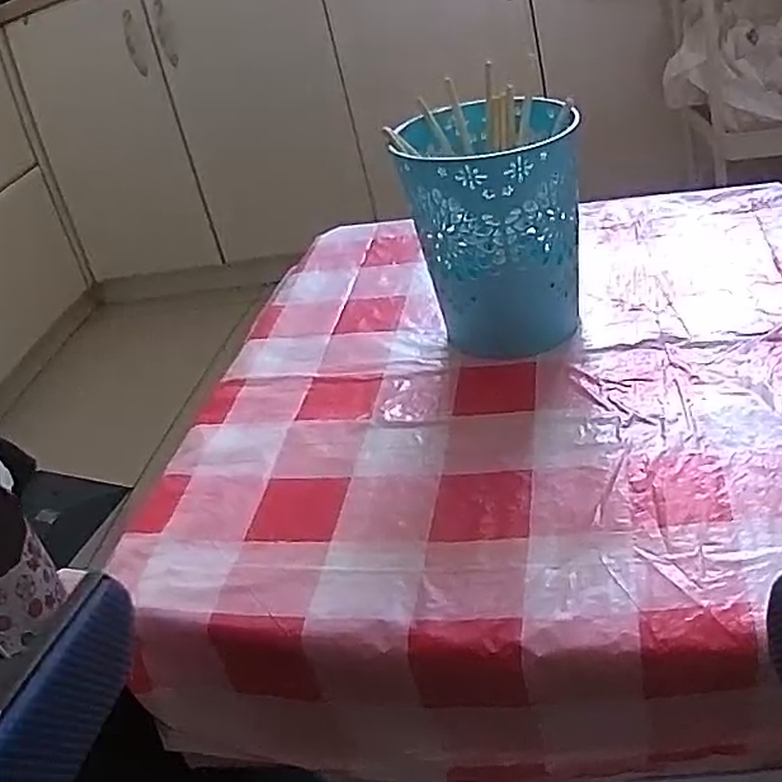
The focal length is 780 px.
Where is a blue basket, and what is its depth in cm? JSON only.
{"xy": [499, 220], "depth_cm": 49.1}
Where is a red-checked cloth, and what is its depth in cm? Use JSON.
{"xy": [415, 564], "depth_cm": 40.7}
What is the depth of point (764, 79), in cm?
105.9
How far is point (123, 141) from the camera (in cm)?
152.7
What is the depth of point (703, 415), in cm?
46.6
